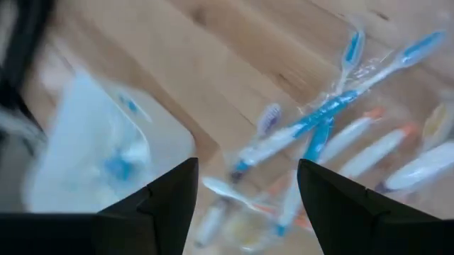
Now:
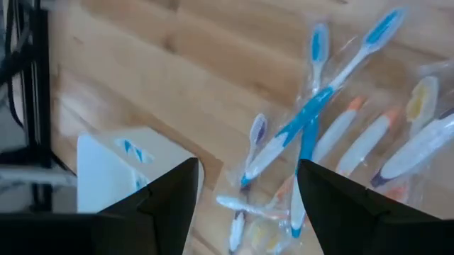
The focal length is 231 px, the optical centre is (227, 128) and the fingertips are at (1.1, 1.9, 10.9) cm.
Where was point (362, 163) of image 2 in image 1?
[367, 171]
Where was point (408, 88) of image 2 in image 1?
[429, 108]
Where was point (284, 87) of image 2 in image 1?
[307, 83]
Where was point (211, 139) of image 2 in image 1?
[214, 118]
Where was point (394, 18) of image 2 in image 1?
[434, 40]
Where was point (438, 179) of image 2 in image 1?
[436, 201]
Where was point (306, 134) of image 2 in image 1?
[319, 132]
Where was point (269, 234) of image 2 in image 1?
[250, 228]
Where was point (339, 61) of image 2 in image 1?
[368, 69]
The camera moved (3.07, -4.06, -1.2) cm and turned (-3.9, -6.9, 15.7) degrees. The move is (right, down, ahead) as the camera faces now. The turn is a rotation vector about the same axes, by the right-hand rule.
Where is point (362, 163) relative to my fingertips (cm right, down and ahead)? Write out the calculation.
In image 1: (367, 171)
Lens distortion: small
Without the rotation = (367, 171) rotated by (3.9, 6.9, -15.7) degrees = (412, 112)
Shift in y = 112 - 163 = -51 px
Pixels from centre = 112 - 128 = -16 px
Depth = (focal length * move down - pixels from centre * move ahead) / shift = (231 * (-4.06) - (-16) * (-1.2)) / (-51) = (-937.86 - 19.2) / (-51) = -957.06 / (-51) = 18.8 cm
Right of the camera: about 11.2 cm
Down from the camera: about 2.9 cm
From the fingertips = (right, down, depth) - fingertips = (11.2, 2.9, 18.8) - (1.1, 1.9, 10.9) = (10.1, 1.0, 7.9) cm
If I closed now, would that point be between the fingertips? no
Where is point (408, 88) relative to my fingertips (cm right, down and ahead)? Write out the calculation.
In image 1: (429, 108)
Lens distortion: small
Without the rotation = (429, 108) rotated by (3.9, 6.9, -15.7) degrees = (470, 23)
Shift in y = 23 - 88 = -65 px
Pixels from centre = 23 - 128 = -105 px
Depth = (focal length * move down - pixels from centre * move ahead) / shift = (231 * (-4.06) - (-105) * (-1.2)) / (-65) = (-937.86 - 126) / (-65) = -1063.86 / (-65) = 16.4 cm
Right of the camera: about 13.1 cm
Down from the camera: about -2.9 cm
From the fingertips = (right, down, depth) - fingertips = (13.1, -2.9, 16.4) - (1.1, 1.9, 10.9) = (12.0, -4.8, 5.5) cm
If I closed now, would that point be between the fingertips? no
